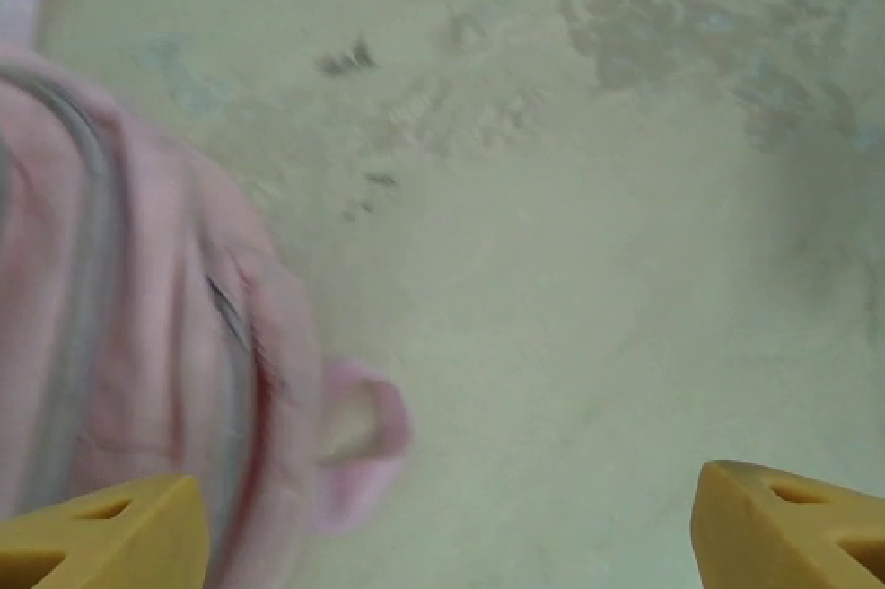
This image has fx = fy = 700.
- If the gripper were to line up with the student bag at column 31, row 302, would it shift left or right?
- left
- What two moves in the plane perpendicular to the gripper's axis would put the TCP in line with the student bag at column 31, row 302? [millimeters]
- left by 118 millimeters and down by 31 millimeters
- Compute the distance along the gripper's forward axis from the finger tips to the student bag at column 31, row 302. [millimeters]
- about 102 millimeters
